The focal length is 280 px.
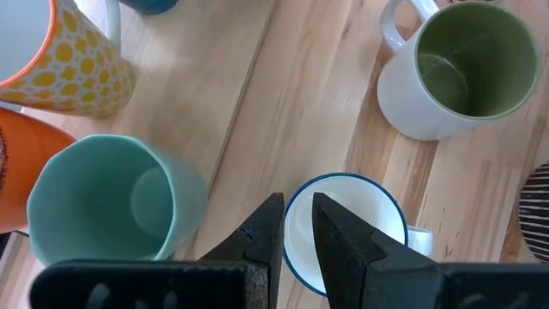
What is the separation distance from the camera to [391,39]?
0.28 metres

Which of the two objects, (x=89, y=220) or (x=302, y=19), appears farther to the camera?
(x=302, y=19)

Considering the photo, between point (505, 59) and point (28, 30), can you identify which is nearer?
point (28, 30)

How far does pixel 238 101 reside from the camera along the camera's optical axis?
0.27m

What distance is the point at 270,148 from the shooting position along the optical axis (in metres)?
0.30

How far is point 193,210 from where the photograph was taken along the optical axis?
0.654ft

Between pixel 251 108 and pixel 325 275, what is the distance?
0.793 feet

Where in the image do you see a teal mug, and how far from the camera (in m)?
[104,202], 0.210 m

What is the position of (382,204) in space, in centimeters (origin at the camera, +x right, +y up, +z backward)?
(7.3, -3.4, -18.9)

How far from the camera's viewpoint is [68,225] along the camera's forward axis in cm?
17.7

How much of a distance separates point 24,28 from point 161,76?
110 mm

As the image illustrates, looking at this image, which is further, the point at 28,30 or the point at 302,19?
the point at 302,19

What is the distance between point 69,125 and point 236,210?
0.18m

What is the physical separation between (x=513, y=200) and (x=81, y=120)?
43.4 cm

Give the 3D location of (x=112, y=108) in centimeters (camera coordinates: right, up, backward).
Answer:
(-14.4, 4.1, -24.8)

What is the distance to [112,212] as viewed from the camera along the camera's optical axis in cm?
21.8

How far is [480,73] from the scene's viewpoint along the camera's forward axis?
266mm

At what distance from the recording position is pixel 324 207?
0.292ft
